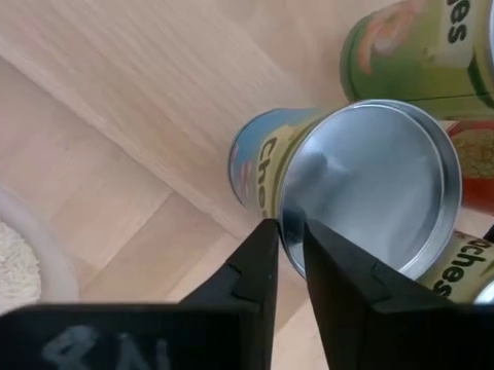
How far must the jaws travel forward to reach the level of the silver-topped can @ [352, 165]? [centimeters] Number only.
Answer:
1.0
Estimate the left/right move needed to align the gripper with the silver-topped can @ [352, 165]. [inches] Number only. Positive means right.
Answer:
0.8
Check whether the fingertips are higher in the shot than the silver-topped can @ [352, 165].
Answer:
no
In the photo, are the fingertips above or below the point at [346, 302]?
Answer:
above
